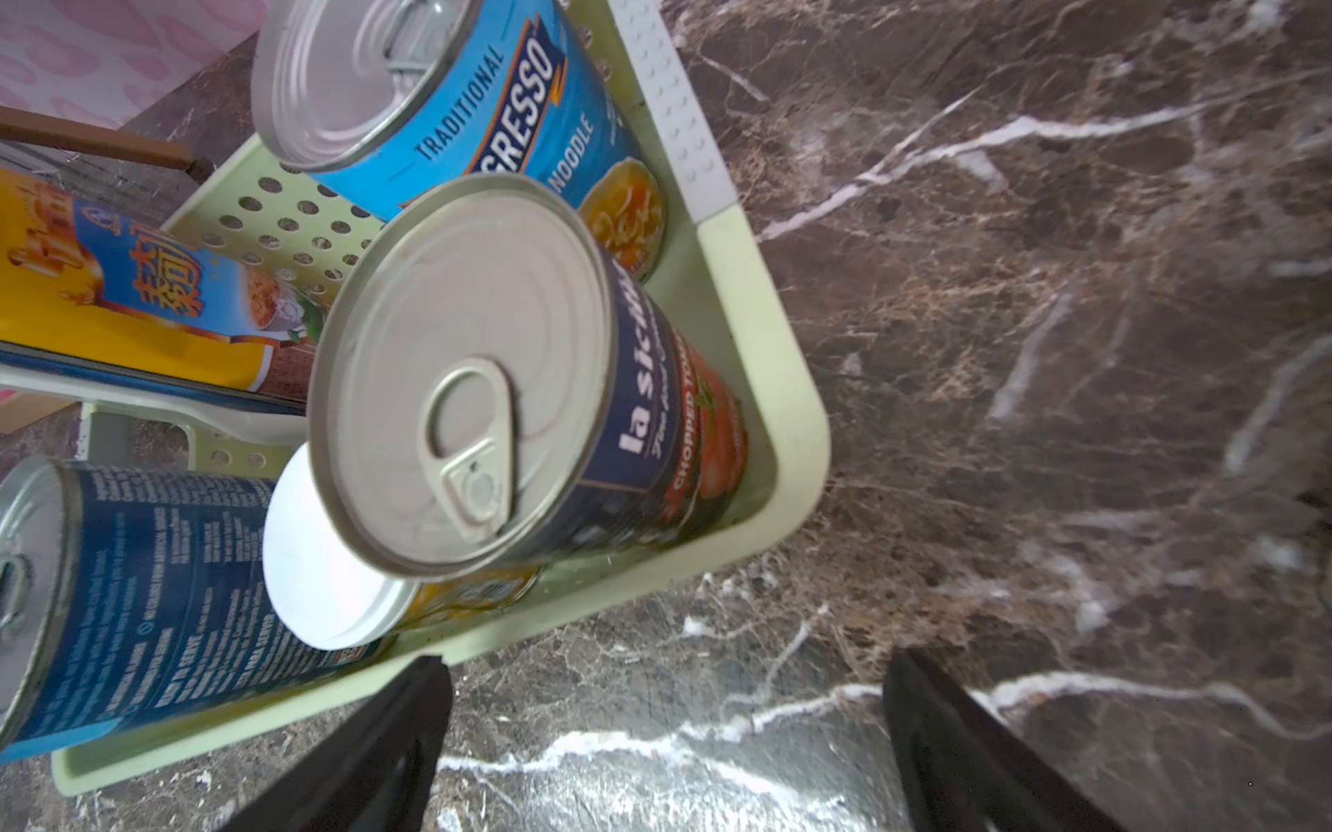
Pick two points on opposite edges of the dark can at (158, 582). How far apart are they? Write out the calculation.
Actual span ≈ 7.8 cm
Edge pixels: (127, 469), (194, 711)
Apparent span = √((194 − 127)² + (711 − 469)²) = 251 px
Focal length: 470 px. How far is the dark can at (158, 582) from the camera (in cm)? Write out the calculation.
Depth = focal length × actual span ÷ apparent span = 470 × 7.8 ÷ 251 = 14.6 cm
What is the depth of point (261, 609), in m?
0.163
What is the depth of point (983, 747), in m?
0.067
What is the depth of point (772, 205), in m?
0.189
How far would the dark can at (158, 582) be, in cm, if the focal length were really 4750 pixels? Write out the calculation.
Depth = focal length × actual span ÷ apparent span = 4750 × 7.8 ÷ 251 = 147.6 cm
